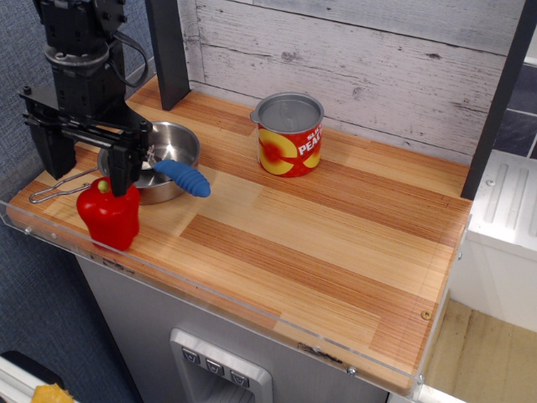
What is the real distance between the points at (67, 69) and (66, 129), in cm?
5.7
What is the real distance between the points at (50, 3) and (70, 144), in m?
0.13
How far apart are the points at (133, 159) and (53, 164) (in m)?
0.07
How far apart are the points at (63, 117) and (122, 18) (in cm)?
9.2
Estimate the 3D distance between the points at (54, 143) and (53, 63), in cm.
7.9
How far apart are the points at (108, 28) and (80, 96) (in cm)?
5.1
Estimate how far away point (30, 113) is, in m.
0.38
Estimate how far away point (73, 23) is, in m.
0.31
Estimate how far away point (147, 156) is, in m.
0.37
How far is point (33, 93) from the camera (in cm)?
37.0
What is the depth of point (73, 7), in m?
0.30
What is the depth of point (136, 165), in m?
0.40
